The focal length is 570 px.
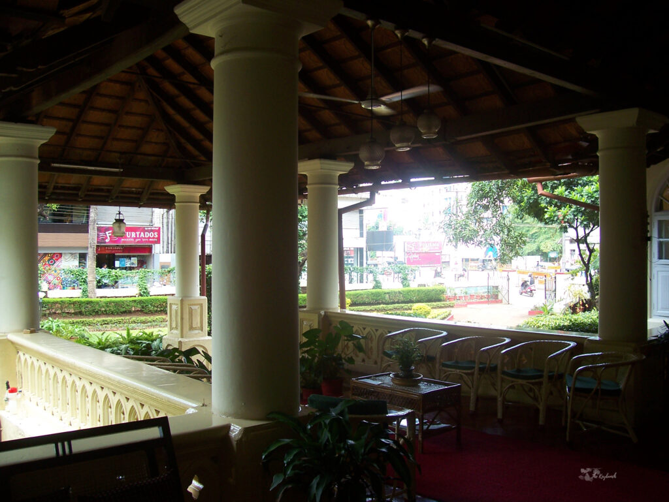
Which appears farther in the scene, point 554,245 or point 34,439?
point 554,245

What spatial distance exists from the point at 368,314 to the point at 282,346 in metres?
4.73

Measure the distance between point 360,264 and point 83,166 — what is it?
2087cm

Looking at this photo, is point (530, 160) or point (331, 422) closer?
point (331, 422)

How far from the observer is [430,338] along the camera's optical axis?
243 inches

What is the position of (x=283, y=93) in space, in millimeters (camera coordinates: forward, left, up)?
(2934, 264, 811)

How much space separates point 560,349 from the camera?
5652 millimetres

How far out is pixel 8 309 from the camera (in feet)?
18.8

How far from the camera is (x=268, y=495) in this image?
2.81 m

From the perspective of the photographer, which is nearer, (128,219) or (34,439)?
(34,439)

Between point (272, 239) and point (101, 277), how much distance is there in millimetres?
19186

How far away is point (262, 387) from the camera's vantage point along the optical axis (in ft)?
9.35

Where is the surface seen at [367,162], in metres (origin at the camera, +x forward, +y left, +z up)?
(5.34, -0.31, 0.83)

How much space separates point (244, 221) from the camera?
9.35 feet

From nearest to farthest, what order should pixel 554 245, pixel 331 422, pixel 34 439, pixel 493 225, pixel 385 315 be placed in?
pixel 34 439 → pixel 331 422 → pixel 385 315 → pixel 493 225 → pixel 554 245

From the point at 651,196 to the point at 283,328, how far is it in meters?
8.01

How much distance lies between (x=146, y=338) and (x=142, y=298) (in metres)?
11.6

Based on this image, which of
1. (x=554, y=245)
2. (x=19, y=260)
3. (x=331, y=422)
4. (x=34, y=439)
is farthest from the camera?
(x=554, y=245)

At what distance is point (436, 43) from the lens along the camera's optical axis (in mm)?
4039

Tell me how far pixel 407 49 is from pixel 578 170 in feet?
9.58

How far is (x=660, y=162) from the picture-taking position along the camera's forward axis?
860 centimetres

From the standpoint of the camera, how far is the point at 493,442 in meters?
4.84

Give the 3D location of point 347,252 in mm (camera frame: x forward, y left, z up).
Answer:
(29953, -704, -103)
